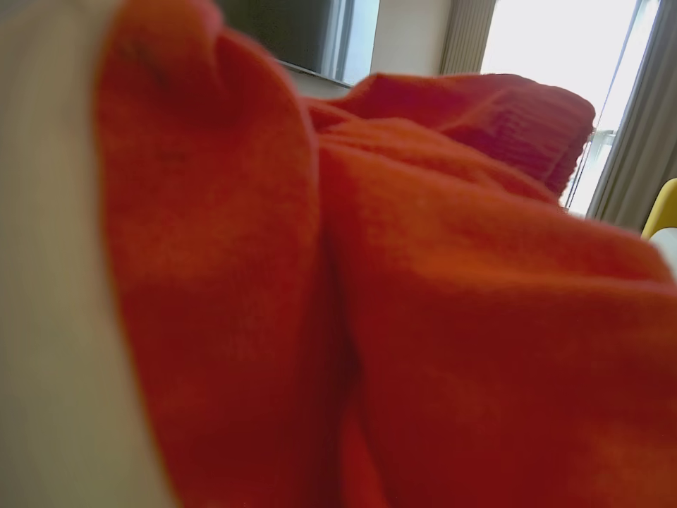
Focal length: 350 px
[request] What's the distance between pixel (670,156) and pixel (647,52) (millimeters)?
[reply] 840 mm
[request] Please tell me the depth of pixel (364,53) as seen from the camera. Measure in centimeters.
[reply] 225.5 cm
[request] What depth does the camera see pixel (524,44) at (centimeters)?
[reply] 305.6 cm
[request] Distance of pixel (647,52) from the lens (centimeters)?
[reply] 248.9 cm
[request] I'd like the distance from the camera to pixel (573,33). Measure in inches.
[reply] 111.5 in
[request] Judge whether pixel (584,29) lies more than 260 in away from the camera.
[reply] no
